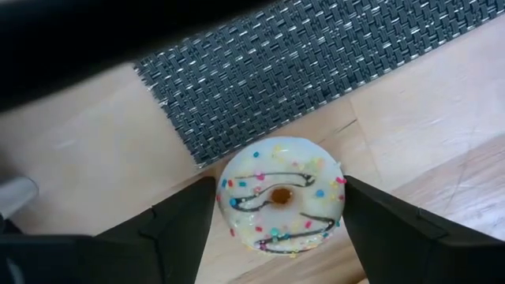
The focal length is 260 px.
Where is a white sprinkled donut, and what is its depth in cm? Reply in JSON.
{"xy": [282, 206], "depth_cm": 9.1}
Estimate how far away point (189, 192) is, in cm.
8.7
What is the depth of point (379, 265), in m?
0.076
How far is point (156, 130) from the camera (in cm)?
9.9
